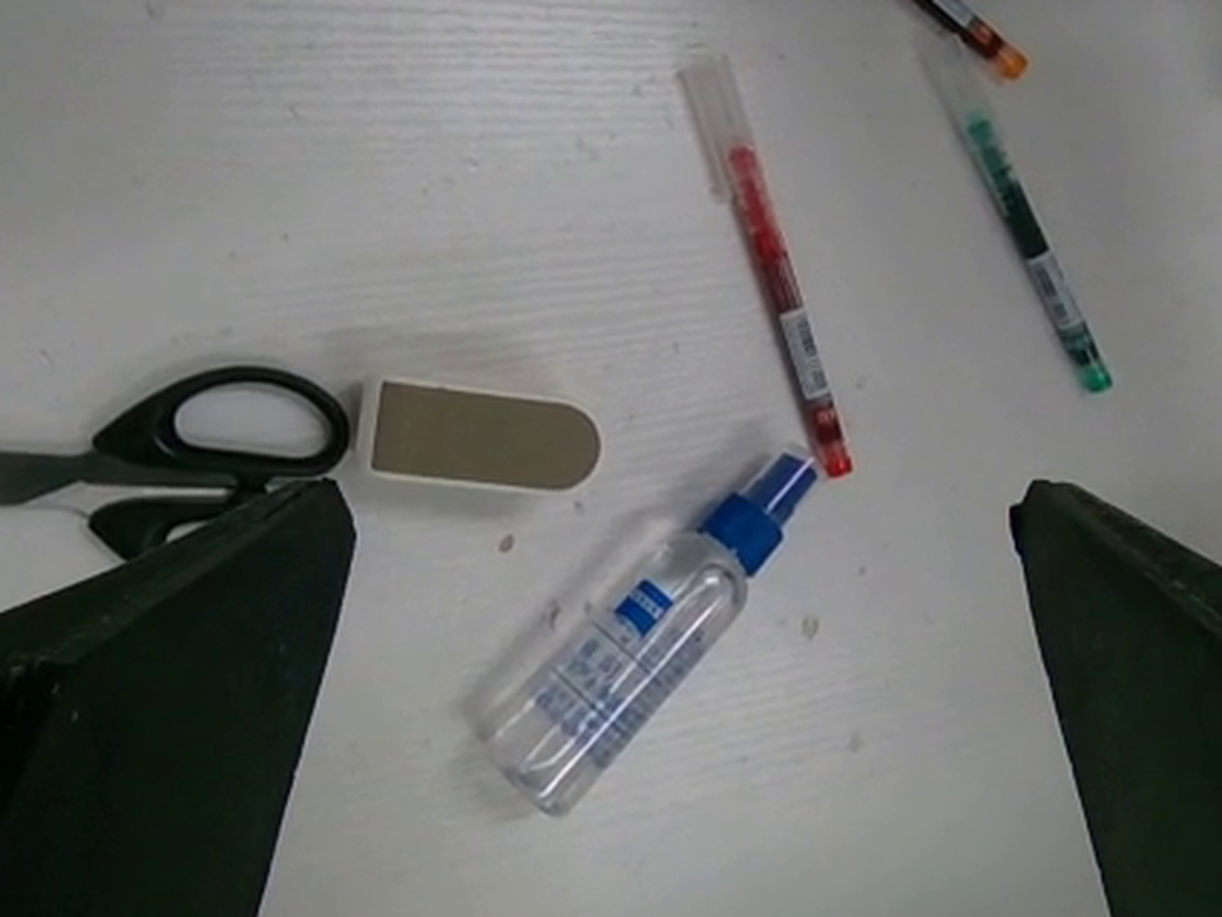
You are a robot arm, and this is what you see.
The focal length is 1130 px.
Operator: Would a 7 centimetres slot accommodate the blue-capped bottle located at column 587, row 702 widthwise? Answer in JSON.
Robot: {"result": true}
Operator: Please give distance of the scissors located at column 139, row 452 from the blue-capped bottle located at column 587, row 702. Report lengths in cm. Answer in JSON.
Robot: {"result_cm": 13.7}
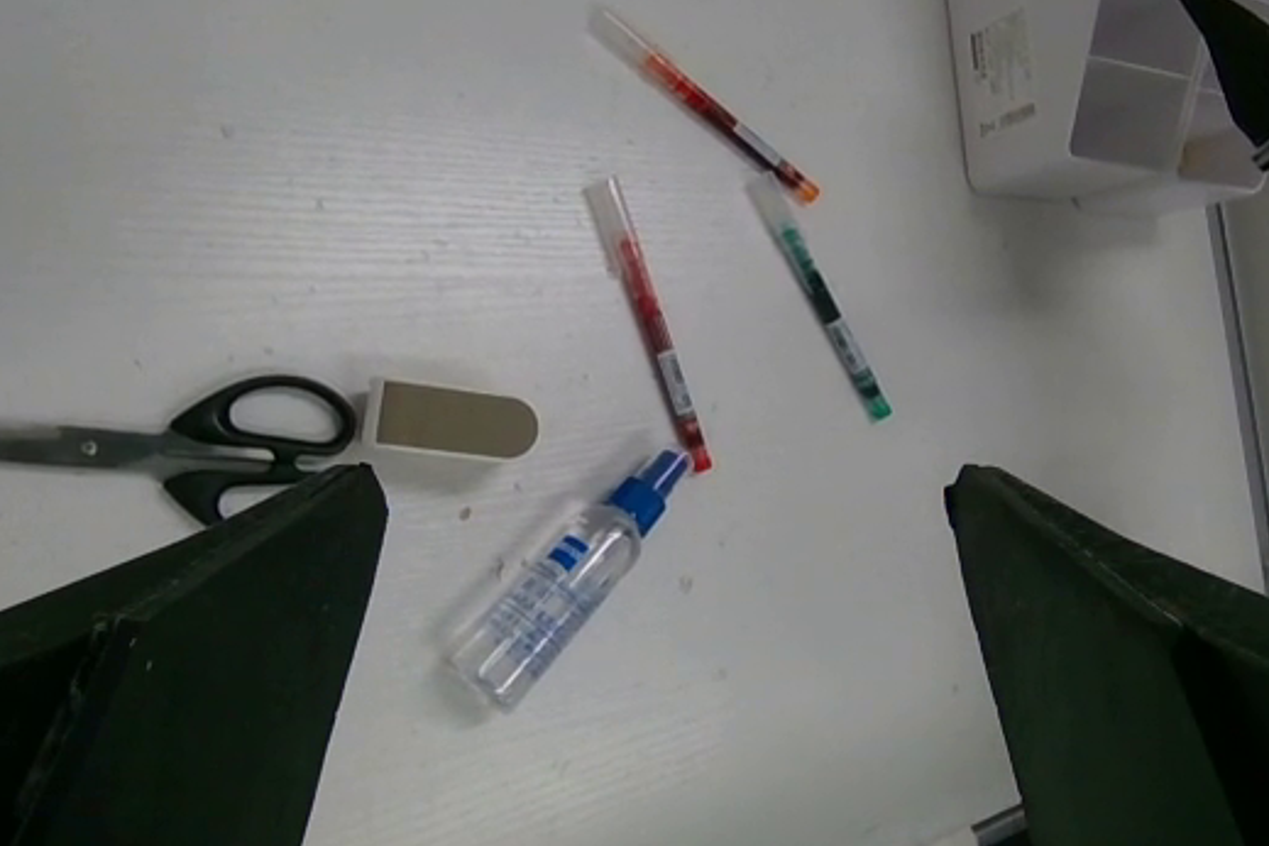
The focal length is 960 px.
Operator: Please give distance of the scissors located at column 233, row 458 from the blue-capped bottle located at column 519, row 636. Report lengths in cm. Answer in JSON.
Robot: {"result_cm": 12.4}
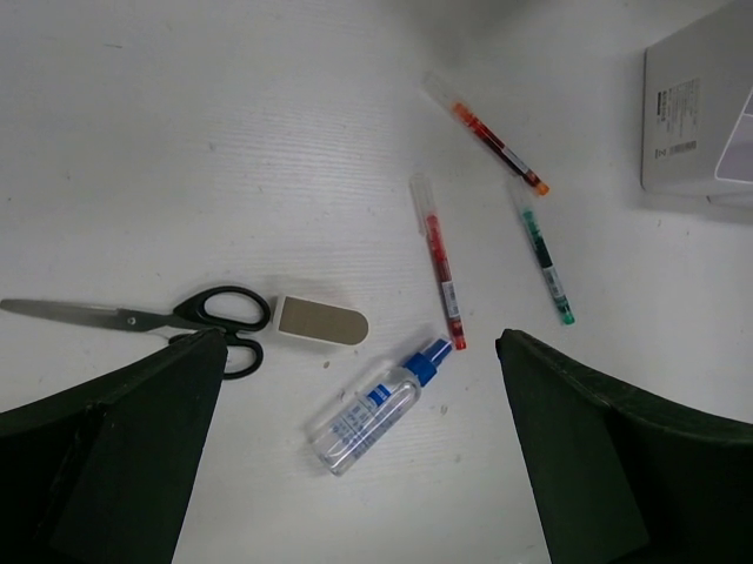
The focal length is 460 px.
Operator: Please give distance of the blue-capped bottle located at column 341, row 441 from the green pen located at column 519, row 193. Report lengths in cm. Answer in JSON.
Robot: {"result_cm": 25.1}
